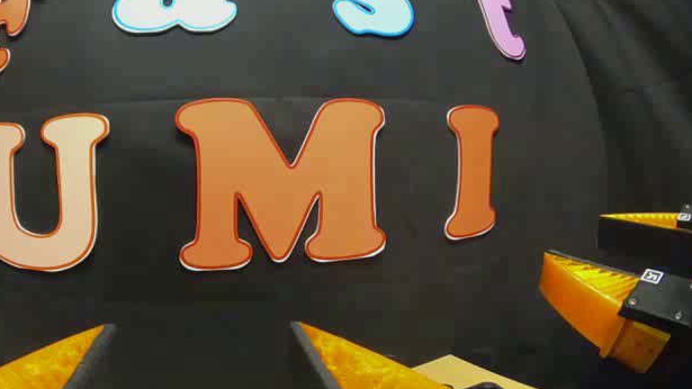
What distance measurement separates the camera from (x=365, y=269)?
0.677 m

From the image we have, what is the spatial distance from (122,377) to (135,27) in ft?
2.511

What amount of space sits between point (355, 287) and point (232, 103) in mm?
440

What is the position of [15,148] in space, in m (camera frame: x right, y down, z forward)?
(-0.548, -0.086, 0.413)

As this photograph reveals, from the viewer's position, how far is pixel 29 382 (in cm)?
6.5

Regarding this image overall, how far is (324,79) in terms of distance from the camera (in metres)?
0.632

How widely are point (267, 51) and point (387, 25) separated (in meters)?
0.278

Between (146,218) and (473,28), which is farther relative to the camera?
(473,28)

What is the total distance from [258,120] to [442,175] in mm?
397

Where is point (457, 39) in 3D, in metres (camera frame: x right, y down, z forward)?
(0.300, -0.390, 0.764)

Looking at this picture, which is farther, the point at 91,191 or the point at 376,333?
the point at 376,333

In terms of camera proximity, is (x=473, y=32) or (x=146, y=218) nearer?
(x=146, y=218)

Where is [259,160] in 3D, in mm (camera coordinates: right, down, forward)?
(-143, -65, 584)

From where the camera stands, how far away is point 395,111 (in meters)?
0.688

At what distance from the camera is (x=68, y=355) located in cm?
9.1

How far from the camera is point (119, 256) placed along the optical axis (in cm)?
50.1

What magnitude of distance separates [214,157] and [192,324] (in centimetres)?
34.0

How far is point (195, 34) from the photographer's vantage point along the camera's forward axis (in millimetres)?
535

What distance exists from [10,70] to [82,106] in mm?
191

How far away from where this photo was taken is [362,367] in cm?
11.9

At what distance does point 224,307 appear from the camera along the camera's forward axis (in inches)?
22.87
